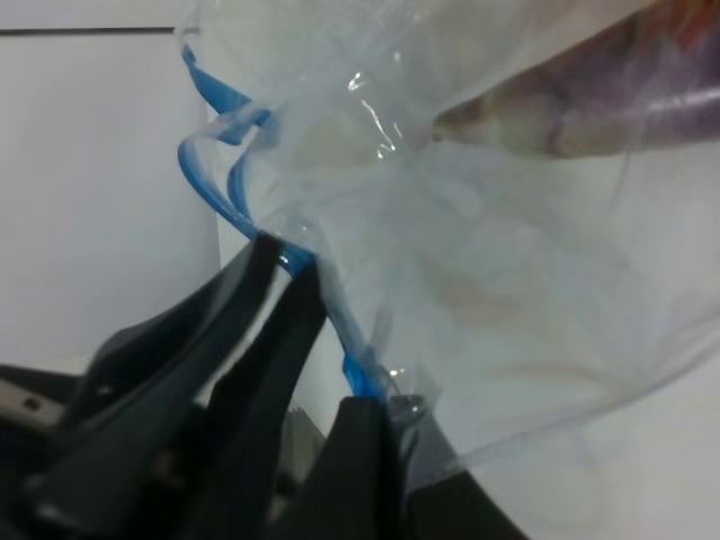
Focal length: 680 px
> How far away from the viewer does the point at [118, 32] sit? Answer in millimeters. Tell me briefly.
The distance between the lens and the point at [118, 32] is 749 mm.
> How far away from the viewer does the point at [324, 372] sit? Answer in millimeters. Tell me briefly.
The distance between the lens and the point at [324, 372] is 598 mm.
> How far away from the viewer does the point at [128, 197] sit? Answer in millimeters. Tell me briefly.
The distance between the lens and the point at [128, 197] is 826 mm.
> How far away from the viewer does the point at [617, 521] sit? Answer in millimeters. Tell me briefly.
The distance between the lens and the point at [617, 521] is 305 mm.
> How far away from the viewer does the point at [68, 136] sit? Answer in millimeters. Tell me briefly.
The distance between the lens and the point at [68, 136] is 767 mm.
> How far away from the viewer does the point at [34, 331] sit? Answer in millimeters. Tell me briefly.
The distance between the lens and the point at [34, 331] is 842 mm.
